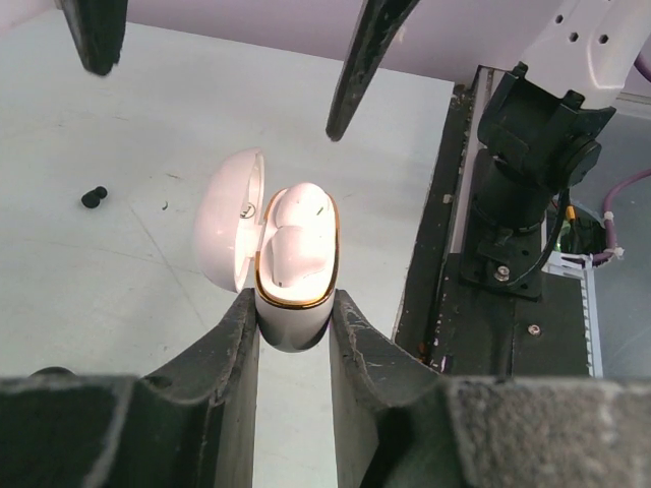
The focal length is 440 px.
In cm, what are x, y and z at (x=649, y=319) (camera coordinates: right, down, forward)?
(27.6, 6.5, 38.2)

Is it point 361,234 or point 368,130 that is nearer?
point 361,234

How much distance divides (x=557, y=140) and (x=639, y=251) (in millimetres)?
188

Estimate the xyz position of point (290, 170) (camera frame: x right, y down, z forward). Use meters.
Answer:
(-0.040, -0.082, 0.488)

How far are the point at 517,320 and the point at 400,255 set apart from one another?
114mm

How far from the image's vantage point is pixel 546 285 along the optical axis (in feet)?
1.30

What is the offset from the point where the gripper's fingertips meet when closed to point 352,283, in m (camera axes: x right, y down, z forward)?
(0.033, 0.017, 0.244)

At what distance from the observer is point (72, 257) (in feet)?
1.29

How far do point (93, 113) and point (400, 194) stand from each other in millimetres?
398

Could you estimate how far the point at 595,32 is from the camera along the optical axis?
295mm

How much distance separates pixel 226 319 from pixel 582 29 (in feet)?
1.04

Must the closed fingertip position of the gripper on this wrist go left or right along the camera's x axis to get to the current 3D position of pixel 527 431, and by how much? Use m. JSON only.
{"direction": "right", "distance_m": 0.024}

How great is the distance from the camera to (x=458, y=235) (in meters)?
0.44

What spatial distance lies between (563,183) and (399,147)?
21.1 centimetres

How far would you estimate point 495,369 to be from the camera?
343 millimetres

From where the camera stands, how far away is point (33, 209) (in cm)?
42.9

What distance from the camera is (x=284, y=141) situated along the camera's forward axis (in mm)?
522

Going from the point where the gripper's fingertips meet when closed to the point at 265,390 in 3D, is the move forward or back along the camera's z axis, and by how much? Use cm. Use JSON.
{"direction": "forward", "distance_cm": 17.6}

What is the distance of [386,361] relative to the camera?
8.6cm

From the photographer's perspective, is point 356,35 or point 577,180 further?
point 577,180

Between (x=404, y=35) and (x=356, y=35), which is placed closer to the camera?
(x=356, y=35)

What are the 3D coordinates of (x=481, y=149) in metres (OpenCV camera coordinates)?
(0.182, -0.110, 0.519)

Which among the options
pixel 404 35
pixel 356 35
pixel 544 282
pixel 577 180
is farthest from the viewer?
pixel 404 35

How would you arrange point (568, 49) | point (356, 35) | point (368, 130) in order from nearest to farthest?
point (356, 35) → point (568, 49) → point (368, 130)

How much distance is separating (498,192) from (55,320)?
15.81 inches

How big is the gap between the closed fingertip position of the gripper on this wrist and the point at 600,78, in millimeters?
281

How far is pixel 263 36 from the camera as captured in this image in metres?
0.70
